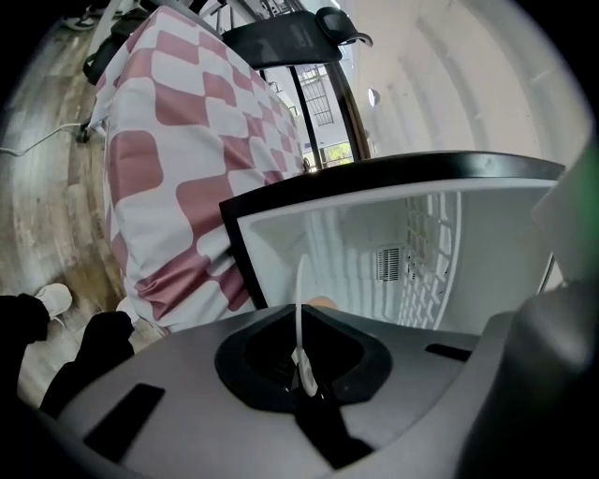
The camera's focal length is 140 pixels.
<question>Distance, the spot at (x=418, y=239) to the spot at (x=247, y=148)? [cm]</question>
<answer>33.6</answer>
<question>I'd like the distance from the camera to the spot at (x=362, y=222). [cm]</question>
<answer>29.2</answer>
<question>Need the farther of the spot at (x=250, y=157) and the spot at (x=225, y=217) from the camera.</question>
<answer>spot at (x=250, y=157)</answer>
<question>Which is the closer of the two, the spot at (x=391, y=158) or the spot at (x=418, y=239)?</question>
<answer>spot at (x=391, y=158)</answer>
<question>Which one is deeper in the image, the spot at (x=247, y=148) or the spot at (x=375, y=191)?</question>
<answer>spot at (x=247, y=148)</answer>
